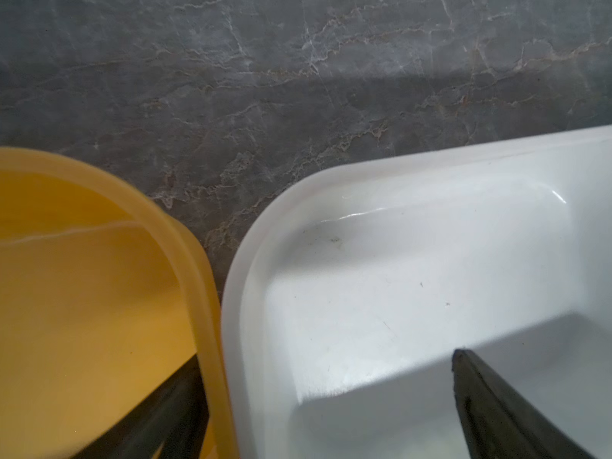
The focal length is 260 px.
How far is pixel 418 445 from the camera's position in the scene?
16.0 cm

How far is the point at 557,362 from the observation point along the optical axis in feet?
0.564

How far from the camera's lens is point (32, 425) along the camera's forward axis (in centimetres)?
13.3

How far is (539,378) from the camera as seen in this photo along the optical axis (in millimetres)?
169

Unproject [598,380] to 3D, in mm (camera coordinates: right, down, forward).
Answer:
(195, 95, 155)

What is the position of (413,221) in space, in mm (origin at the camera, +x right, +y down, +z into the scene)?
(69, -5, 156)

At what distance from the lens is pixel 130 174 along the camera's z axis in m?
0.139

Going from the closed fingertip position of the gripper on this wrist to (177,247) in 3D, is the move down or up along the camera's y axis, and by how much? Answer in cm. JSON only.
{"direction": "up", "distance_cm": 4.3}

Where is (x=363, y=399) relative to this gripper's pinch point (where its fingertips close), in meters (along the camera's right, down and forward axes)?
(0.026, 0.048, 0.058)

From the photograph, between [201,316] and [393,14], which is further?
[393,14]

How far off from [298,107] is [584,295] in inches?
9.33

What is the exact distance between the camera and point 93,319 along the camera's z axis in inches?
5.31

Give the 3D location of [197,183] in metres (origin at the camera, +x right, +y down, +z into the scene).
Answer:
(-0.057, -0.023, 0.143)

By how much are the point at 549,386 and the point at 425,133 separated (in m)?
0.187

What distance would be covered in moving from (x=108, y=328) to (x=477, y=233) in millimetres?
217

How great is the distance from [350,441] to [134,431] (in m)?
0.130

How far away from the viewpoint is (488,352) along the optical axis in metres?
0.165

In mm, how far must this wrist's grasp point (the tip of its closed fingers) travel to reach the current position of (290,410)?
74

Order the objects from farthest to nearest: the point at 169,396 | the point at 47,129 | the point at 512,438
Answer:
the point at 47,129 > the point at 169,396 > the point at 512,438

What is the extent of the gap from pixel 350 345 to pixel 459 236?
0.096 metres

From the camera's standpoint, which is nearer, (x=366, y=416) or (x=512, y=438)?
(x=512, y=438)

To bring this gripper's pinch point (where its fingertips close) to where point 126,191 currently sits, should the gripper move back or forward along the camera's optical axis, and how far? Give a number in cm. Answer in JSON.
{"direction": "back", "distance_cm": 2.0}

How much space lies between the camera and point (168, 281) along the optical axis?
5.46 inches

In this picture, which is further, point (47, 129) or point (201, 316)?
point (47, 129)

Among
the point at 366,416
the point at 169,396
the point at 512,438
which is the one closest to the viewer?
the point at 512,438

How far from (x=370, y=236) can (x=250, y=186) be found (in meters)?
0.075

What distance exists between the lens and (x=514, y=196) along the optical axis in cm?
16.6
